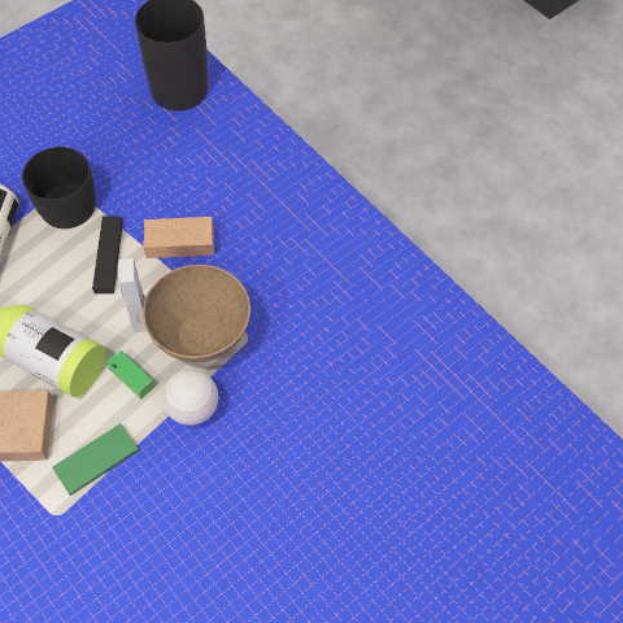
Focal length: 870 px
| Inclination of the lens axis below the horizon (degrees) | 60 |
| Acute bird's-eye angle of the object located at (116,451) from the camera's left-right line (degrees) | 37 |
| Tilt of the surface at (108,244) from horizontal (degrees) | 0 |
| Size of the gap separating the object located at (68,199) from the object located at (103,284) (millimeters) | 16 |
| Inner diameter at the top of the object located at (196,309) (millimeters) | 108 |
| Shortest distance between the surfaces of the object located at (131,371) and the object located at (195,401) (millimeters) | 21 |
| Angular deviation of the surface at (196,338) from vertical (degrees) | 90 |
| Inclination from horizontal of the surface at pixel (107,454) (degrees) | 0 |
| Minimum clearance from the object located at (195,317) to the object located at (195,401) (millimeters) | 7 |
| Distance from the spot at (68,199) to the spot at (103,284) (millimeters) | 104 |
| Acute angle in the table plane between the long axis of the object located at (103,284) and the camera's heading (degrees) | 3 |
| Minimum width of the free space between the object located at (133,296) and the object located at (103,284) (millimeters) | 32 |
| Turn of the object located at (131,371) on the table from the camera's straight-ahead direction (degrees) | 51 |
